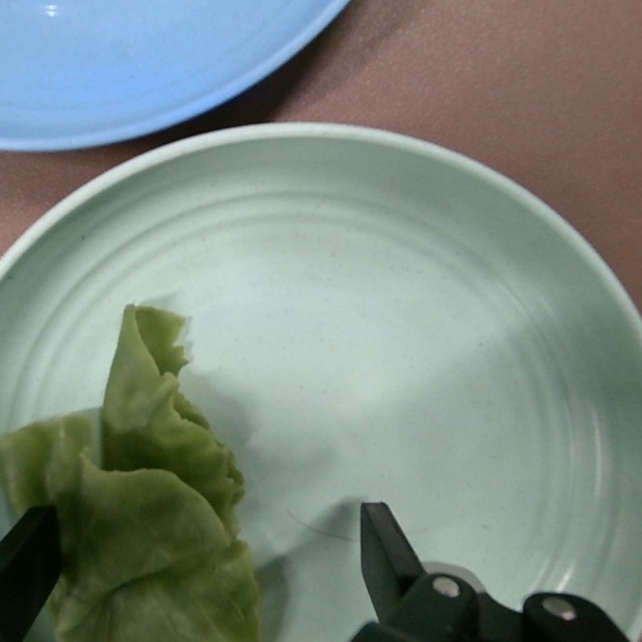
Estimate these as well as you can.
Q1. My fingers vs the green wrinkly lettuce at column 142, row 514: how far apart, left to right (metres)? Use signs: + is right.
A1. -0.015

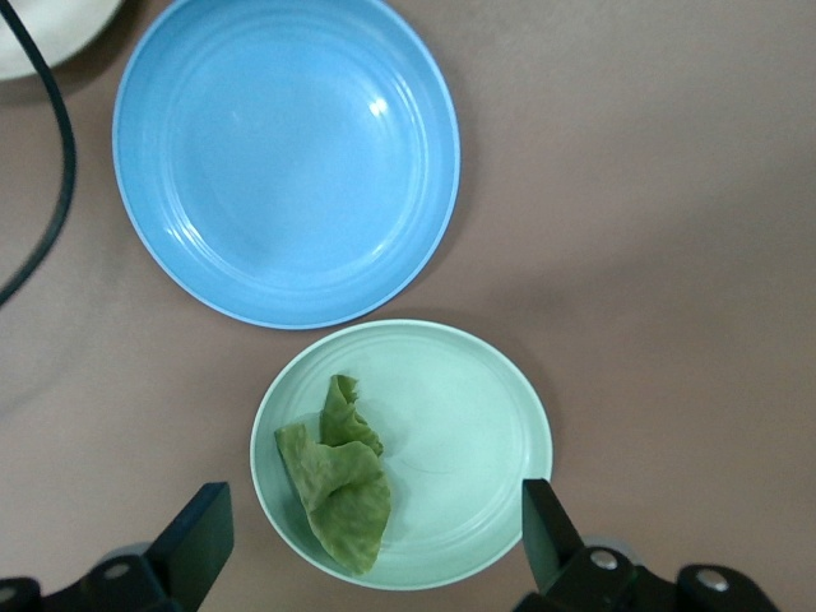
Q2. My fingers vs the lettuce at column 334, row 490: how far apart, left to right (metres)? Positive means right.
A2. -0.038

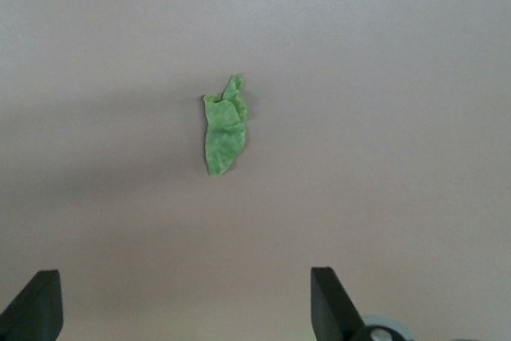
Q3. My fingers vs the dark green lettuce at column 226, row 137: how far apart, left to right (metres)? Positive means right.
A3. 0.030

